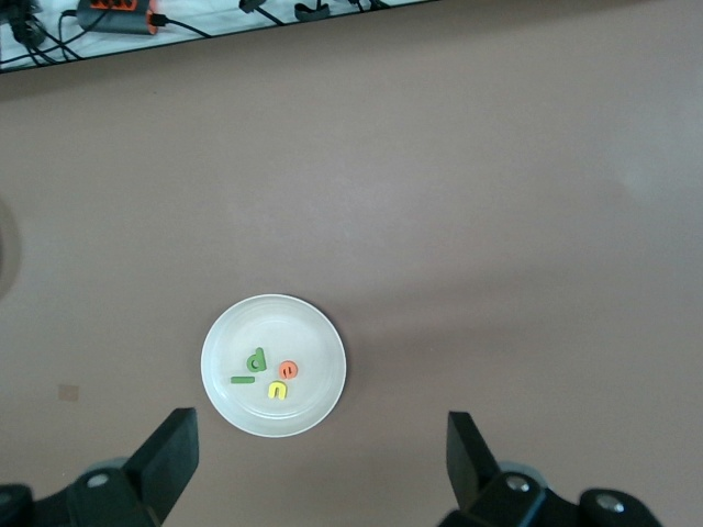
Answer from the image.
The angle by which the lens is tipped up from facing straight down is 3°.
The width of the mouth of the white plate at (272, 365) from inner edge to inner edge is 18.6 centimetres.
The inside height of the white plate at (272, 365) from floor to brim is 1.8 centimetres.
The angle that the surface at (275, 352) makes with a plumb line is 89°.
